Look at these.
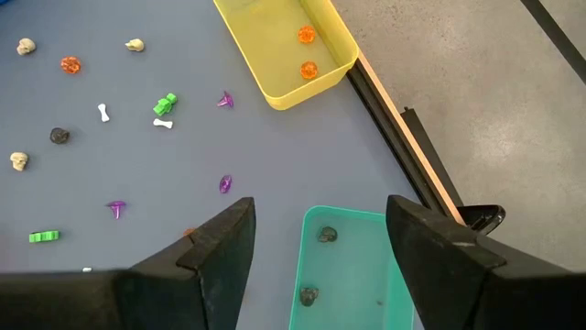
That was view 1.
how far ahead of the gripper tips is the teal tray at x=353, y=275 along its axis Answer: About 0.205 meters
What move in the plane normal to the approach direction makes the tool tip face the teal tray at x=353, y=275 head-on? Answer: Right by 0.066 meters; down by 0.205 meters
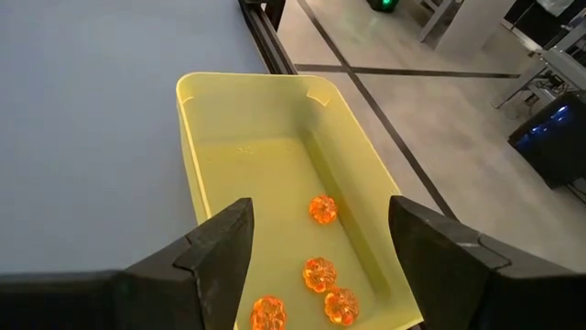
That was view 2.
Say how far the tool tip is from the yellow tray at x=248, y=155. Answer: About 0.162 meters
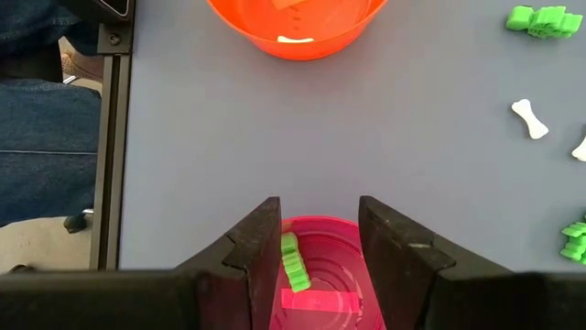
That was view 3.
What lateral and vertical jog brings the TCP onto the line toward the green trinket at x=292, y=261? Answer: Left by 0.010 meters; down by 0.059 meters
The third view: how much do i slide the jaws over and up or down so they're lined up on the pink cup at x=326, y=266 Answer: Right by 0.011 meters; down by 0.071 meters
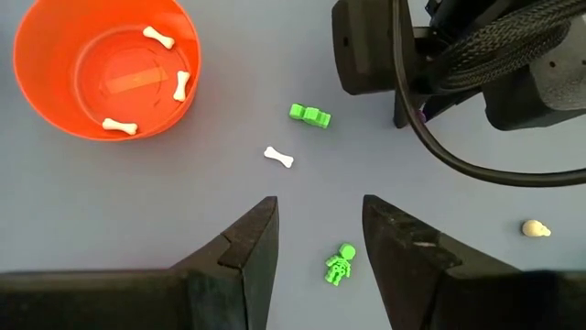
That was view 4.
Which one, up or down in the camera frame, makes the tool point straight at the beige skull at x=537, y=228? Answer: Down
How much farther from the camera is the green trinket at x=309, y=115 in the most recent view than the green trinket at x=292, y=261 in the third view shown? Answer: 0.077 meters
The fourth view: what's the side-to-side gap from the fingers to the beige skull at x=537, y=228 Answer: Right by 0.218 meters
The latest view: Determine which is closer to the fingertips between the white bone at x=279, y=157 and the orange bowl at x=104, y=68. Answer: The white bone
